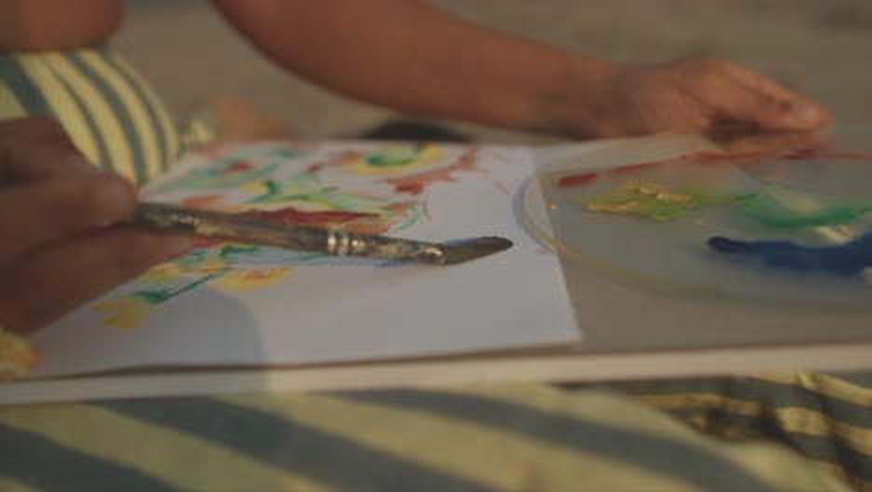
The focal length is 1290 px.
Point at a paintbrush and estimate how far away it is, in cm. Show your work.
Position in the image: (313, 237)
Endpoints: (135, 218), (507, 248)
Apparent span = √((507 - 135)² + (248 - 218)²) = 373 px
Actual span ≈ 16.1 cm
Depth = focal length × actual span / apparent span = 1290 × 16.1 / 373 = 55.7 cm
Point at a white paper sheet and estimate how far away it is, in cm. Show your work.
Position in the image: (330, 287)
Endpoints: (32, 340), (531, 239)
Apparent span = √((531 - 32)² + (340 - 239)²) = 509 px
Actual span ≈ 22.6 cm
Depth = focal length × actual span / apparent span = 1290 × 22.6 / 509 = 57.3 cm
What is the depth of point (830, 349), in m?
0.514
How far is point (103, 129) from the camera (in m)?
0.739
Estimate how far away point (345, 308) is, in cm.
55.6
